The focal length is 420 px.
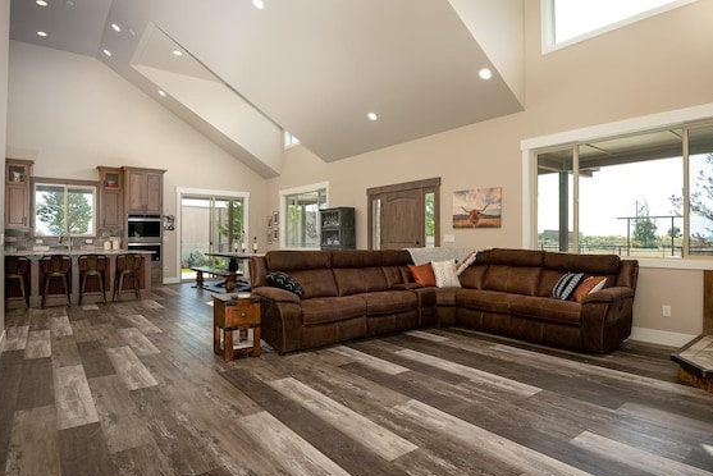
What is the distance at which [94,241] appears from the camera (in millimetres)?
9339

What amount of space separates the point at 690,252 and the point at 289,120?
6.69 m

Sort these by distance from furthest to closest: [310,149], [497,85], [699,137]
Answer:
1. [310,149]
2. [497,85]
3. [699,137]

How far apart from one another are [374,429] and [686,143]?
14.4 ft

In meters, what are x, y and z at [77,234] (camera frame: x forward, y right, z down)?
(9.23, -5.98, -0.07)

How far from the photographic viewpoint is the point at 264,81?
724 centimetres

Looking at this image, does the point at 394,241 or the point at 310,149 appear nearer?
the point at 394,241

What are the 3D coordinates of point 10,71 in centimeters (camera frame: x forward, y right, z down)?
(870, -698, -339)

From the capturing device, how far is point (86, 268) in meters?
7.03

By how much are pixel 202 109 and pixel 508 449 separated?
9.58 metres

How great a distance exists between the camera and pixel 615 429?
240cm

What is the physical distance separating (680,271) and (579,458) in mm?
3172

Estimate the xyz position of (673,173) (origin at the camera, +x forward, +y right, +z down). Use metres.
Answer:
(4.42, 3.48, -0.71)

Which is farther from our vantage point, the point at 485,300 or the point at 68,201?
the point at 68,201

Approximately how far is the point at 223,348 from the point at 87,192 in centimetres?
742

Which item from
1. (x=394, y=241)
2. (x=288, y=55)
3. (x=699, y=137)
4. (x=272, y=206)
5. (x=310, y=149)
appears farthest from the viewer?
(x=272, y=206)

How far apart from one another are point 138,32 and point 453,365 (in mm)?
7918

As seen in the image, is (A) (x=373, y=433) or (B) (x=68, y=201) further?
(B) (x=68, y=201)

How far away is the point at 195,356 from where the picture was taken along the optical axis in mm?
3990

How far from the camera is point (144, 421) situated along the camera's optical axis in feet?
8.56

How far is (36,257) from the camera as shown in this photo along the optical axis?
267 inches

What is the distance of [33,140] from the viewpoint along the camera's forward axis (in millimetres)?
8880

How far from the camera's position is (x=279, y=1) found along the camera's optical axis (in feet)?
17.9
